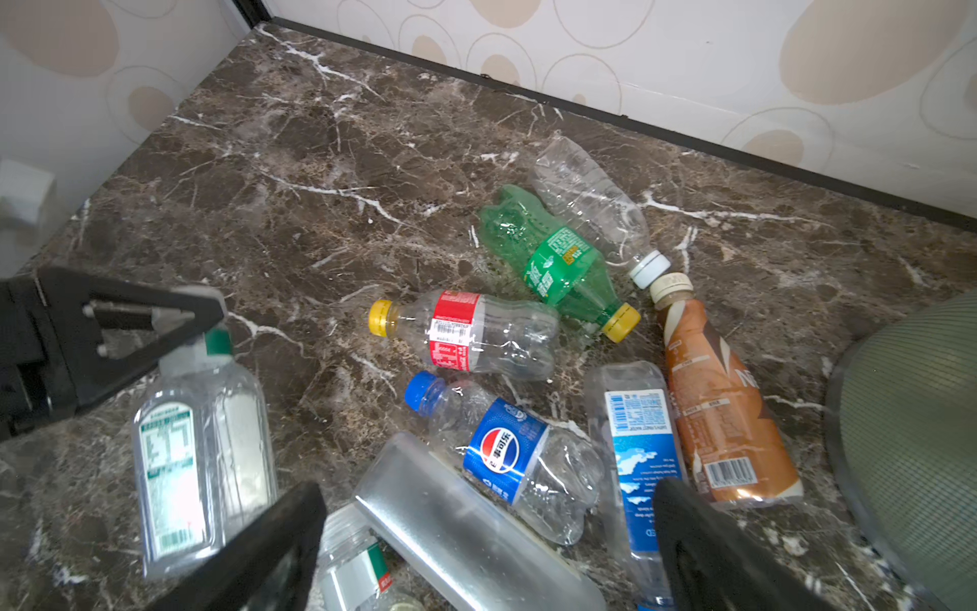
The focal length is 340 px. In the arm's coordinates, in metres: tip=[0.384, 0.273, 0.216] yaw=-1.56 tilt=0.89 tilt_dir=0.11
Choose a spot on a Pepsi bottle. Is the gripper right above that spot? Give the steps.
Pepsi bottle: at (541, 467)
Where the gripper would land: (509, 478)
Offset right in the image ≈ 0.021 m
Offset up in the image ≈ 0.006 m
Image right, in the arm's axes = (cos(yaw), sin(yaw)) = (cos(-1.56), sin(-1.56)) = (0.011, -1.000)
Image up, in the arm's axes = (-sin(yaw), cos(yaw)) = (1.000, 0.011)
Move = offset right × image right + offset up × image up = 0.021 × (0.011, -1.000) + 0.006 × (1.000, 0.011) = (0.006, -0.021) m
New position = tip + move = (0.384, 0.273) + (0.006, -0.021) = (0.390, 0.252) m
Distance to move = √(0.006² + (-0.021)²) = 0.022 m
Lined up (within 0.02 m)? 0.022 ≥ 0.02, so no
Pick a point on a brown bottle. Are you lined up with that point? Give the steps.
Brown bottle: at (738, 459)
Where the gripper would land: (509, 478)
Offset right in the image ≈ 0.145 m
Offset up in the image ≈ 0.010 m
Image right, in the arm's axes = (cos(yaw), sin(yaw)) = (cos(-1.56), sin(-1.56)) = (0.011, -1.000)
Image up, in the arm's axes = (-sin(yaw), cos(yaw)) = (1.000, 0.011)
Move = offset right × image right + offset up × image up = 0.145 × (0.011, -1.000) + 0.010 × (1.000, 0.011) = (0.012, -0.145) m
New position = tip + move = (0.384, 0.273) + (0.012, -0.145) = (0.396, 0.128) m
Distance to move = √(0.012² + (-0.145)²) = 0.145 m
Lined up (within 0.02 m)? 0.145 ≥ 0.02, so no
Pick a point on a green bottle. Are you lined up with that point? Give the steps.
Green bottle: at (561, 266)
Where the gripper would land: (509, 478)
Offset right in the image ≈ 0.047 m
Offset up in the image ≈ 0.145 m
Image right, in the arm's axes = (cos(yaw), sin(yaw)) = (cos(-1.56), sin(-1.56)) = (0.011, -1.000)
Image up, in the arm's axes = (-sin(yaw), cos(yaw)) = (1.000, 0.011)
Move = offset right × image right + offset up × image up = 0.047 × (0.011, -1.000) + 0.145 × (1.000, 0.011) = (0.146, -0.045) m
New position = tip + move = (0.384, 0.273) + (0.146, -0.045) = (0.530, 0.228) m
Distance to move = √(0.146² + (-0.045)²) = 0.153 m
Lined up (within 0.02 m)? 0.153 ≥ 0.02, so no
